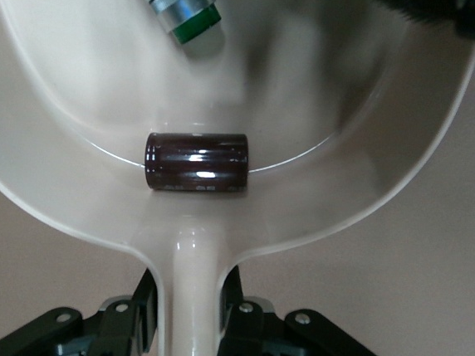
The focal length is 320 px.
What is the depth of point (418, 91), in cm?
14.4
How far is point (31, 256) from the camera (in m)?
0.21
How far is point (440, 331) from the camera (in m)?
0.23
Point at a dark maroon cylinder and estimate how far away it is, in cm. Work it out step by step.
Location: (197, 163)
Endpoints: (144, 162), (247, 163)
Size in pixels = √((247 − 144)² + (163 − 162)²) = 103 px
Physical size ≈ 5.4 cm
Depth = focal length × physical size / size in pixels = 320 × 5.4 / 103 = 16.8 cm
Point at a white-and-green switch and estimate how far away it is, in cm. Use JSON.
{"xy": [184, 9], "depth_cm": 15.1}
